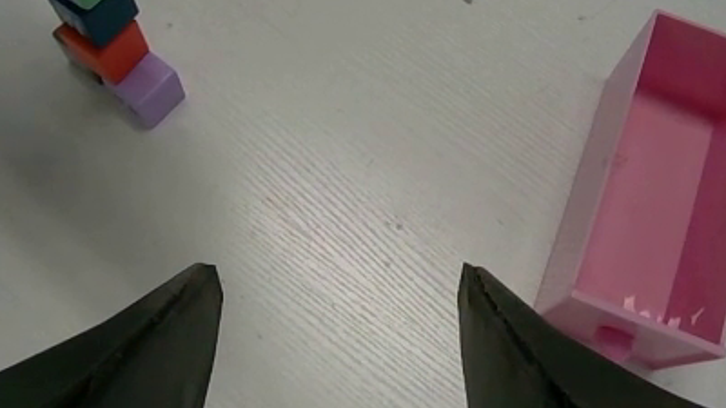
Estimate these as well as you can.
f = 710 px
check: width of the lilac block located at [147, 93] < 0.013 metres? No.
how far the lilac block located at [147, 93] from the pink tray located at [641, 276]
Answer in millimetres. Around 294 millimetres.
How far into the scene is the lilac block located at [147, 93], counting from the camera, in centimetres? Around 39.1 centimetres.
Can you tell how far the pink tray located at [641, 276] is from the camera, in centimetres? Around 40.0 centimetres.
